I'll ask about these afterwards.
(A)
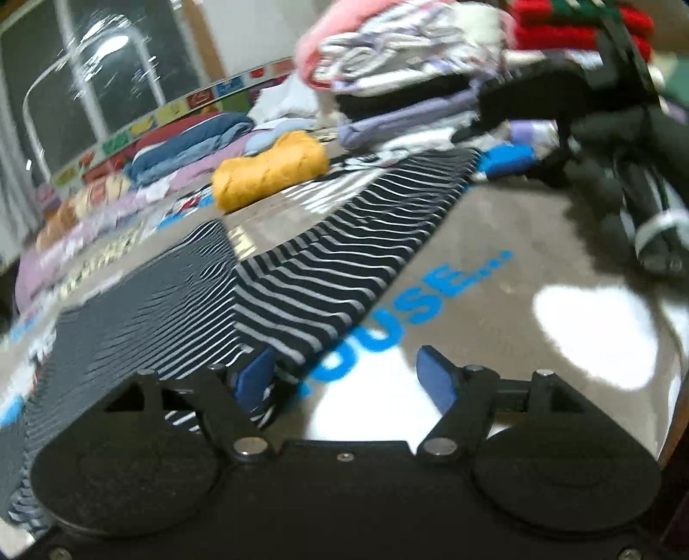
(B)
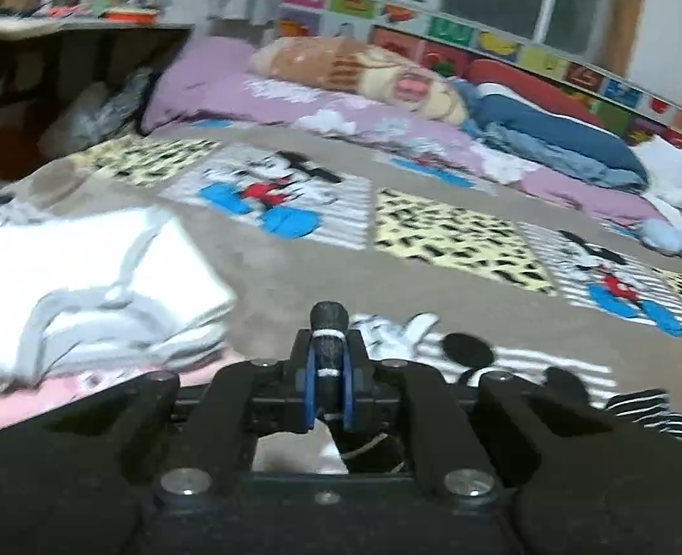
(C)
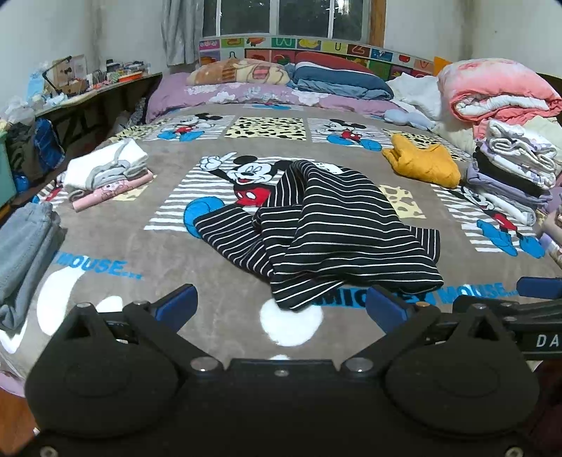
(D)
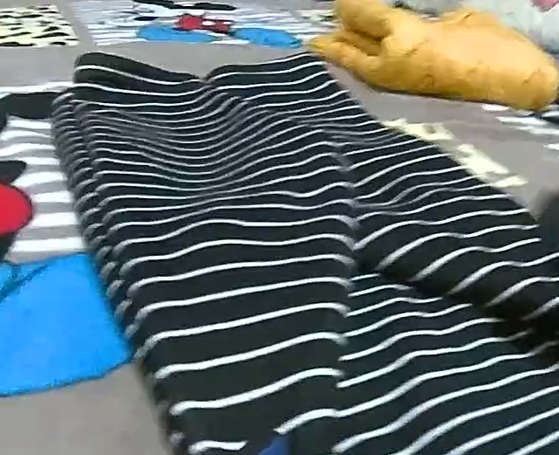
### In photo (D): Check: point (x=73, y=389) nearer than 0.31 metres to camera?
yep

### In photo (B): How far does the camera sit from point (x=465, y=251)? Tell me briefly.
I'd estimate 0.695 metres.

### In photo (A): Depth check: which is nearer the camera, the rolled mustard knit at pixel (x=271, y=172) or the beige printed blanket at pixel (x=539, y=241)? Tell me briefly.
The beige printed blanket is the nearer one.

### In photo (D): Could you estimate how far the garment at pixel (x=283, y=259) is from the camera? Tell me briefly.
The depth is 0.218 metres.

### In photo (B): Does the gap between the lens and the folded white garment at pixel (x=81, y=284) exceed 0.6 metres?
nope

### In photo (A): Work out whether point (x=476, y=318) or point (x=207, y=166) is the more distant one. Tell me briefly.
Point (x=207, y=166) is deeper.

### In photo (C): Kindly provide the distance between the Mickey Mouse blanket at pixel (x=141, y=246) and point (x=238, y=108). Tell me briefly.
Straight line: 1.010 metres.

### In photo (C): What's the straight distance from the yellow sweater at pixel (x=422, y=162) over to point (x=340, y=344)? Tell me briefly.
It comes to 0.513 metres.

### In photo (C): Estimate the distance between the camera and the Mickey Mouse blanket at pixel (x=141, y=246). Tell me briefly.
Its depth is about 0.368 metres.

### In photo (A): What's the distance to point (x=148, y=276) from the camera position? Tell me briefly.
Looks like 0.353 metres.

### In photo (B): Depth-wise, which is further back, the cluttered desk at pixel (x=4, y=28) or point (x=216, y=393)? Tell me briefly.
The cluttered desk at pixel (x=4, y=28), I'd say.

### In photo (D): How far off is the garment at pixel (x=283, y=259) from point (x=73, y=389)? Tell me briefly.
That's roughly 0.080 metres.

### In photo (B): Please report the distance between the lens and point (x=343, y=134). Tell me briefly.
Maybe 1.140 metres.

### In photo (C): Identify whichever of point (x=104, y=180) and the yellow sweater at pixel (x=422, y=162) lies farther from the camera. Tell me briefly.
That would be the yellow sweater at pixel (x=422, y=162).

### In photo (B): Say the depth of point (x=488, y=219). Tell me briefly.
Roughly 0.862 metres.

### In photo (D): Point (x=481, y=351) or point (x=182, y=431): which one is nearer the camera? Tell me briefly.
Point (x=182, y=431), by the look of it.

